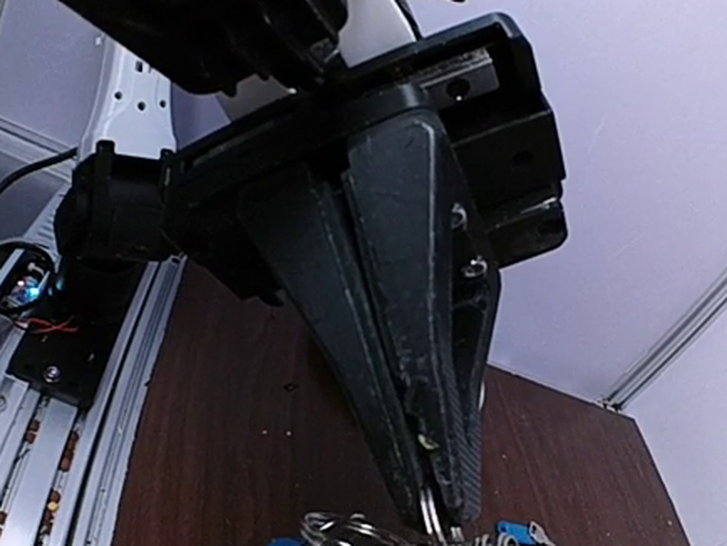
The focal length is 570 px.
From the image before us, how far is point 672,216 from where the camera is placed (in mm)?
681

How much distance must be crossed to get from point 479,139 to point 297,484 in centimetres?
36.1

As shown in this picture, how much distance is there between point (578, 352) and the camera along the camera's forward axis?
811 millimetres

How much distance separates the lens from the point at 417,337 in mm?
103

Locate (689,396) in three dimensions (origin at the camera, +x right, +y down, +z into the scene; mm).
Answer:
(490, 184, 745)

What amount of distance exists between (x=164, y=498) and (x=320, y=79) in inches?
12.95

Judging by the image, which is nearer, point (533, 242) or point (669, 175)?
point (533, 242)

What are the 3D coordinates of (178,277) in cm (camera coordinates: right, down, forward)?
(-18.1, 0.3, 53.7)

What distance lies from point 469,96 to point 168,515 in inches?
13.32

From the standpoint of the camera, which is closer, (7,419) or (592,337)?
(7,419)

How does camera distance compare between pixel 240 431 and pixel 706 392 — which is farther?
pixel 706 392

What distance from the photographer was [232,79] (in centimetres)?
10.0

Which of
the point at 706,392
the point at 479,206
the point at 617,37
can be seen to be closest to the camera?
the point at 479,206

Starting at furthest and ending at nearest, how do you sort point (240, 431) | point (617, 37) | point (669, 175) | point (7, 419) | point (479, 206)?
point (669, 175)
point (617, 37)
point (240, 431)
point (7, 419)
point (479, 206)

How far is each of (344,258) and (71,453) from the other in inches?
13.04

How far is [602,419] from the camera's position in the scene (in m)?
0.754

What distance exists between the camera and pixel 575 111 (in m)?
0.593

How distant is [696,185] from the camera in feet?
2.141

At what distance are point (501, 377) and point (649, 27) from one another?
18.15 inches

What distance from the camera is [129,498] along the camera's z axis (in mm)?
342

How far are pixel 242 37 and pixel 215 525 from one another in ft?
1.165

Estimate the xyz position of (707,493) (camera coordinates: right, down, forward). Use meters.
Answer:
(0.474, 0.304, 0.645)

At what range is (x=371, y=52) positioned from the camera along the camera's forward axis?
5.14 inches
